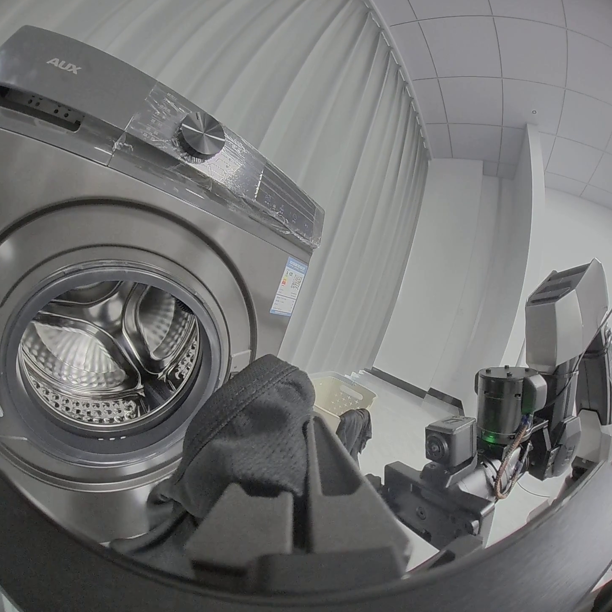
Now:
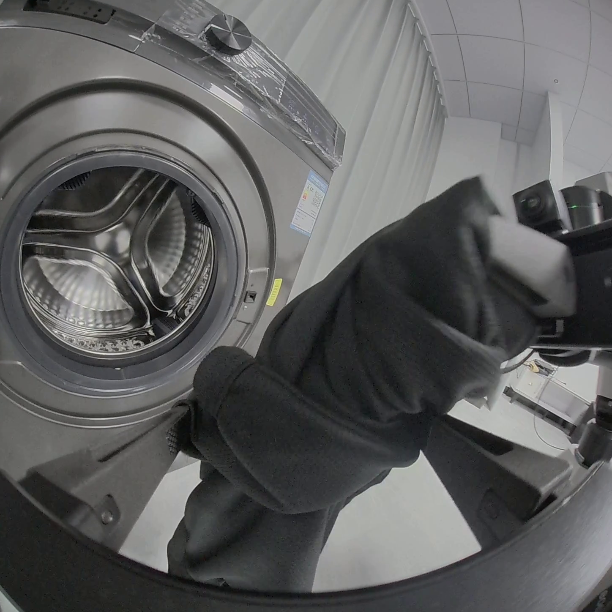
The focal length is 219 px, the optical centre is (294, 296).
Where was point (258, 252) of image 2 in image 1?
[240, 338]
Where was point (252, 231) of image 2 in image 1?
[234, 320]
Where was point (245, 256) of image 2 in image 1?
[227, 343]
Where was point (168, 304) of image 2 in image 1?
[159, 366]
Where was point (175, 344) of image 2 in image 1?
[165, 417]
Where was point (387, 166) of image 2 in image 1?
[373, 216]
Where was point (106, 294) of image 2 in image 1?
[99, 358]
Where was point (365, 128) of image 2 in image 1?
[350, 182]
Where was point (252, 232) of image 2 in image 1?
[234, 320]
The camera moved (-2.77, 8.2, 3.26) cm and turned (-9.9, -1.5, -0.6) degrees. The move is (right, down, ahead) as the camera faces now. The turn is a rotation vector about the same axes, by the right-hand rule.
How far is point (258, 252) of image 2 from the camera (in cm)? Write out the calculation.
Match in image 1: (240, 338)
Lens distortion: small
Without the rotation = (240, 338) rotated by (9.9, 1.5, 0.6) degrees = (247, 299)
Disparity in y = 299 - 252 = 47 px
Pixels from centre = 299 - 296 = 3 px
Depth = (focal length · move down - pixels from centre · move ahead) / disparity = (219 · 8.2 - 3 · 3.26) / 47 = (1795.8 - 9.78) / 47 = 1786.02 / 47 = 38.0 cm
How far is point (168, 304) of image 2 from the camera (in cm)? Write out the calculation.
Match in image 1: (159, 366)
Lens distortion: too large to triangulate
Estimated depth ≈ 57.8 cm
